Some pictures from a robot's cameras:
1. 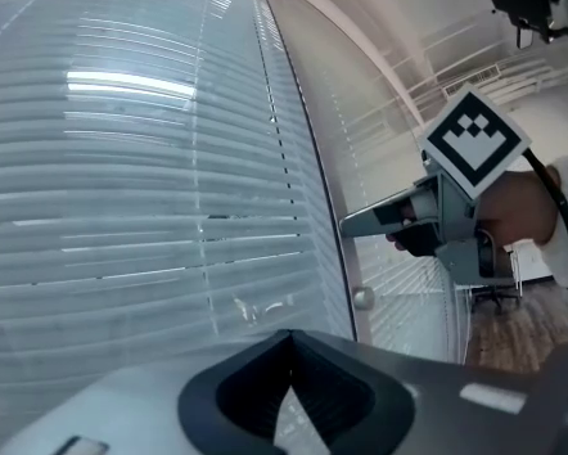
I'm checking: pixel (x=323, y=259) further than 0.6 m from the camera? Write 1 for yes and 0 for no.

0

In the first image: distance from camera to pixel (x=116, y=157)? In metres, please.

0.124 m.

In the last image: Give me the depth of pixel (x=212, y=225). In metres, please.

0.163 m.

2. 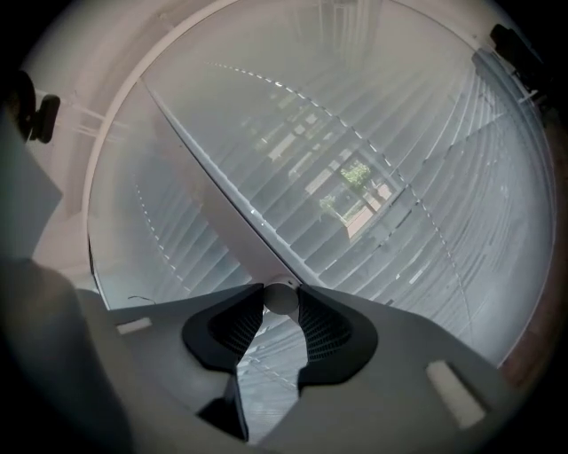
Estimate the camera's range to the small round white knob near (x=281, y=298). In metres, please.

0.078 m.

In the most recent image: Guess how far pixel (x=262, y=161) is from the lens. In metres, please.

0.116 m.

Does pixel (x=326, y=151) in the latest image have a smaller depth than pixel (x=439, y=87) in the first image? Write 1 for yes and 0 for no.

1

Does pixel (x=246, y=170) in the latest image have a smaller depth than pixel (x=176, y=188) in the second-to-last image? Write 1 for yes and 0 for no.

1

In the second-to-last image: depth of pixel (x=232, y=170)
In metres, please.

0.189 m.

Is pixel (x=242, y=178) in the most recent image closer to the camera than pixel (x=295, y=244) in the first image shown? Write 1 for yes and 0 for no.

1

